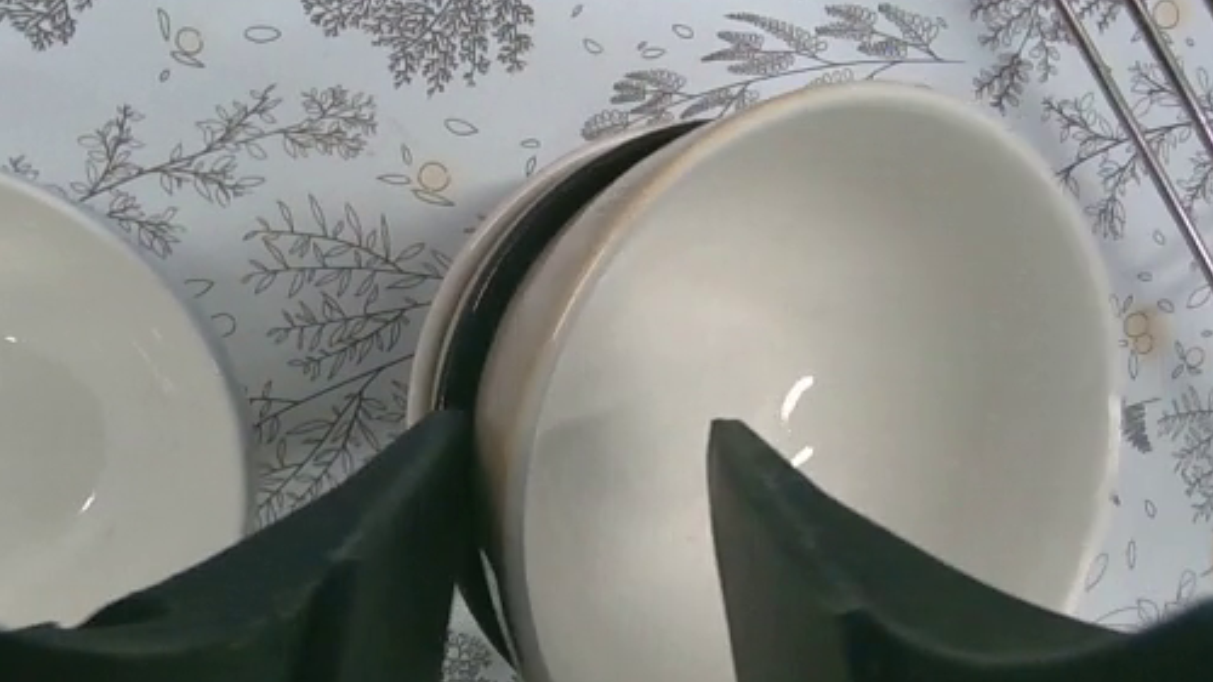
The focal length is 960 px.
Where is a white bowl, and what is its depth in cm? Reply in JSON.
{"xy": [847, 270], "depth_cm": 17.1}
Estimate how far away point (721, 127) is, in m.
0.133
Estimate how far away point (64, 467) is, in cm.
22.0
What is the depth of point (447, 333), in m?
0.163
